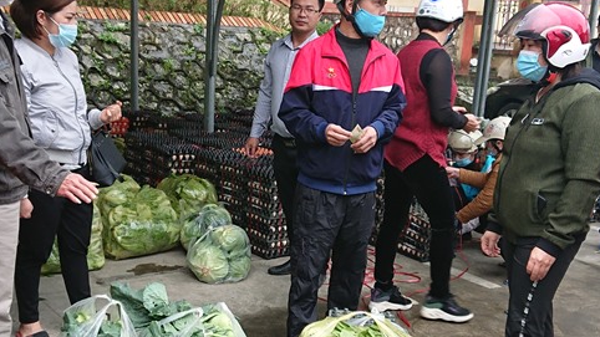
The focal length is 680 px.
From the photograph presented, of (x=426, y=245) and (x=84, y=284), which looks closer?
(x=84, y=284)

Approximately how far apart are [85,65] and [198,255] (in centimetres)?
607

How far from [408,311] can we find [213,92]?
286 cm

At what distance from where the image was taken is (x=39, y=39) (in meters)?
3.20

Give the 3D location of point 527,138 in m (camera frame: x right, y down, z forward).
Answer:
(0.94, -0.12, 2.90)

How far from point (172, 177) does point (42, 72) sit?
2.74 metres

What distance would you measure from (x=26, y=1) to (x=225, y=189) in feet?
9.07

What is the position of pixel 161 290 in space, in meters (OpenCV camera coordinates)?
(-0.64, 0.56, 3.05)

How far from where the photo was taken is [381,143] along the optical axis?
358cm

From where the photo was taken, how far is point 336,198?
137 inches

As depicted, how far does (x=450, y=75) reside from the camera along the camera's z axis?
412 cm

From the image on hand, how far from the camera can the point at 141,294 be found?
9.93 ft

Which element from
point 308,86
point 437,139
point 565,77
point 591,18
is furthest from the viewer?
point 591,18

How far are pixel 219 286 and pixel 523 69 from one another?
8.55ft

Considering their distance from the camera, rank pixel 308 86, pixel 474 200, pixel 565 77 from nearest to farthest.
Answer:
pixel 565 77 → pixel 308 86 → pixel 474 200

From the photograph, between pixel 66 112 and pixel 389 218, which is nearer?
pixel 66 112

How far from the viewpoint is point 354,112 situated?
11.3 ft

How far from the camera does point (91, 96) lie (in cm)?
986

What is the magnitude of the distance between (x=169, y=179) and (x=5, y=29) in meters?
3.17

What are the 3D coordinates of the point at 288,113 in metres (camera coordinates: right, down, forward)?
(-0.06, -0.27, 3.45)

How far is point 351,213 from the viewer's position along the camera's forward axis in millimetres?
3556

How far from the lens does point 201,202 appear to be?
18.2 ft
